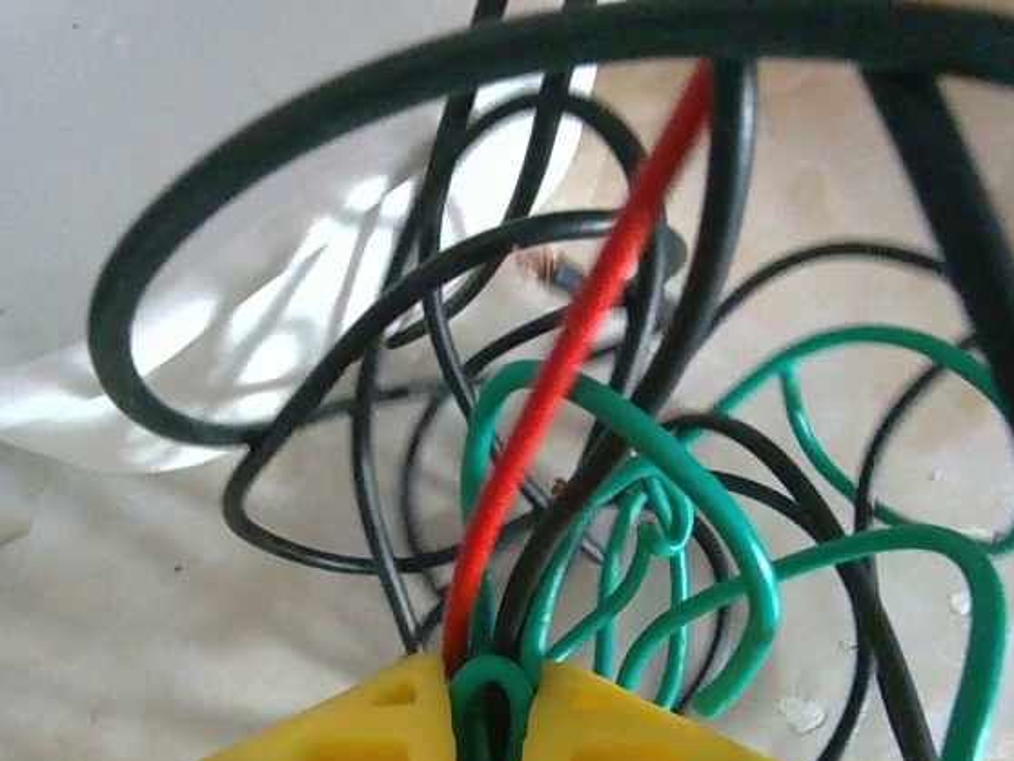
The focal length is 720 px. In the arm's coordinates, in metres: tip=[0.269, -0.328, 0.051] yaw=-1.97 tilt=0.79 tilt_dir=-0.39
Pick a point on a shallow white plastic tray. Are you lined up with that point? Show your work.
Shallow white plastic tray: at (77, 164)
Spot straight below the gripper: (490, 702)
Gap right in the image ≈ -0.099 m
Gap up in the image ≈ 0.119 m
Image right, in the arm's axes = (cos(yaw), sin(yaw)) = (cos(-1.97), sin(-1.97)) = (-0.389, -0.921)
Image up, in the arm's axes = (-sin(yaw), cos(yaw)) = (0.921, -0.389)
Move = gap right * image right + gap up * image up = -0.099 * (-0.389, -0.921) + 0.119 * (0.921, -0.389) = (0.148, 0.045) m
New position = tip + move = (0.269, -0.328) + (0.148, 0.045) = (0.417, -0.283) m
Distance to move = sqrt(0.148^2 + 0.045^2) = 0.155 m
Lined up (within 0.02 m)? 0.155 >= 0.02, so no
